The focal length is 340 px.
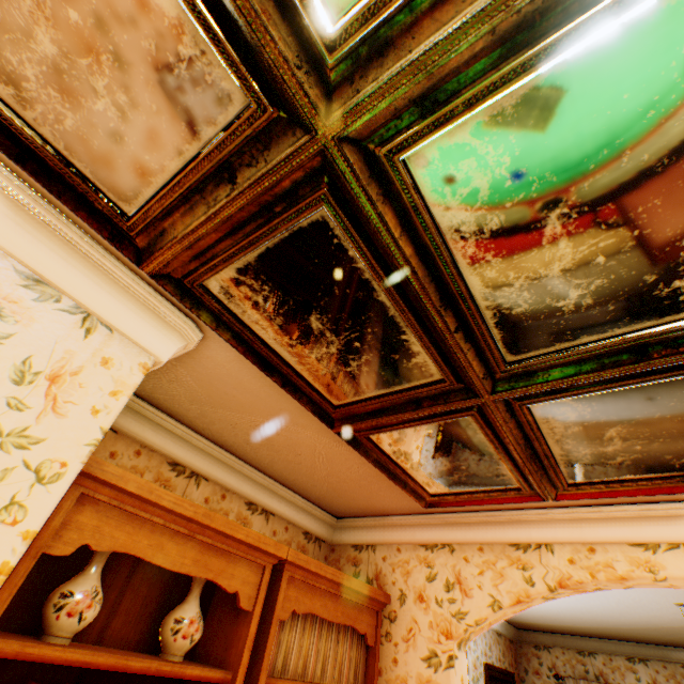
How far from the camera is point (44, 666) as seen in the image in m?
1.53

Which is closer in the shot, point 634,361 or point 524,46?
point 524,46

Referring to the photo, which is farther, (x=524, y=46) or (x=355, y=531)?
(x=355, y=531)

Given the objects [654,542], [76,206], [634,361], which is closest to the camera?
[76,206]

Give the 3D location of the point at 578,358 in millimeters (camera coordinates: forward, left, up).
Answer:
(1505, -1042, -73)

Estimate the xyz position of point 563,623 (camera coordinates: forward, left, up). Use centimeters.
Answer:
(639, -414, -526)

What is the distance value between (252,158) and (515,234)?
0.90 metres

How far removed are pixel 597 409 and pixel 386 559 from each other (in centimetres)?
249

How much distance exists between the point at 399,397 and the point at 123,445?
6.33 ft

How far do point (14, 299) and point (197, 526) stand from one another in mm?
1353

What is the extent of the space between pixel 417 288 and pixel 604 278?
65 centimetres

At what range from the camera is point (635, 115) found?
2.90 feet

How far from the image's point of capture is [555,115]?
2.98 feet

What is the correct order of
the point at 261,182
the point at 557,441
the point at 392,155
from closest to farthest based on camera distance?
the point at 392,155
the point at 261,182
the point at 557,441

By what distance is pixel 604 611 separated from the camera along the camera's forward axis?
5164 millimetres

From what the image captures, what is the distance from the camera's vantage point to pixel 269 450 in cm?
278

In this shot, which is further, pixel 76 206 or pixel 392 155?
pixel 76 206

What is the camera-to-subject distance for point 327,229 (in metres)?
1.25

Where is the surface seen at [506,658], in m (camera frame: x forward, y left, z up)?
(6.83, -3.28, -6.33)

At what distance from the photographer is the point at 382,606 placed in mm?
2924

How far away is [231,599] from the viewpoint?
83.7 inches

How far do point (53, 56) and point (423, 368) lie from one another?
68.2 inches

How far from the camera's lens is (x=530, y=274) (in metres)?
1.25
